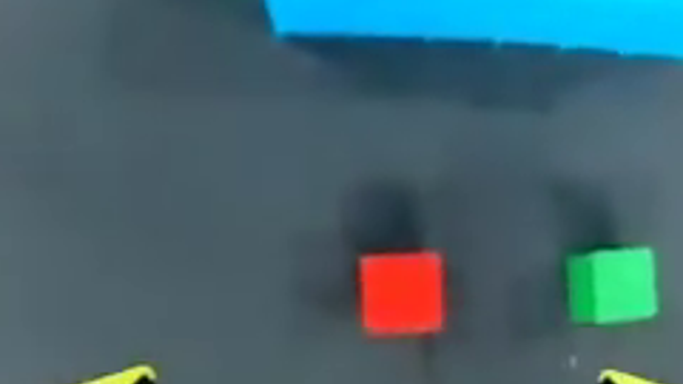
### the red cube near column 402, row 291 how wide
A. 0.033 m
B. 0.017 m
A.

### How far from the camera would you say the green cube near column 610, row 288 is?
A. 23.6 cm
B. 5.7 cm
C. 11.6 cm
A.

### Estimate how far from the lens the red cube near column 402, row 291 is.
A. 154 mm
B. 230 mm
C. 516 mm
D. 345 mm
B.

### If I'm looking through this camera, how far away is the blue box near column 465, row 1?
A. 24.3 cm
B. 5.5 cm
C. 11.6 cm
A.

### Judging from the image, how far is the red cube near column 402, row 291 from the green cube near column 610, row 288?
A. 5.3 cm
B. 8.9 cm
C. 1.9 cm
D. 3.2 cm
B.

